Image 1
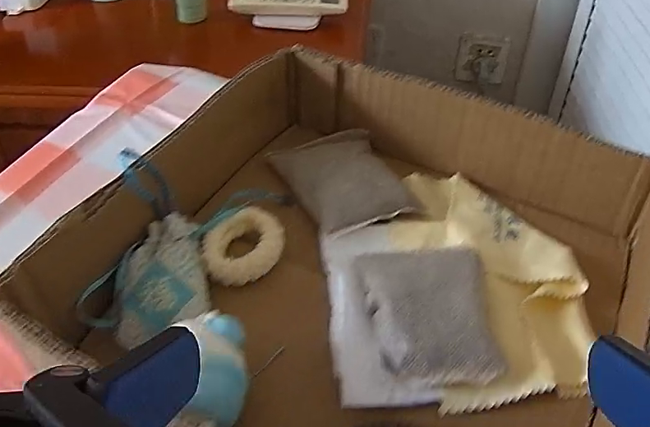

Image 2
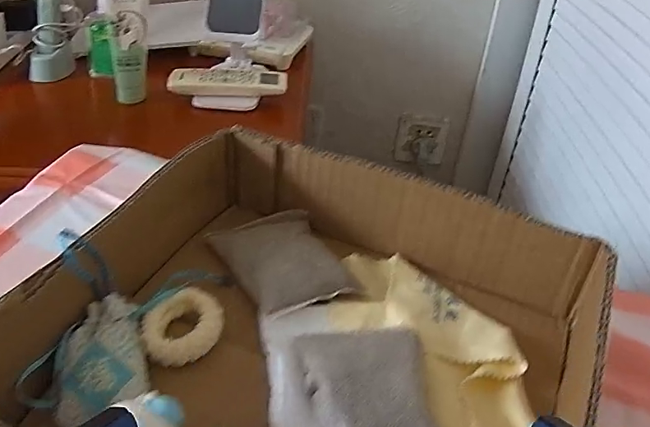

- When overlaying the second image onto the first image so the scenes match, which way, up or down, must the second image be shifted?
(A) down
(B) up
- B
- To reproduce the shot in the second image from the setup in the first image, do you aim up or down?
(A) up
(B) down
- A
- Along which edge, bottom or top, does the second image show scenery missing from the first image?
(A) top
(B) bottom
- A
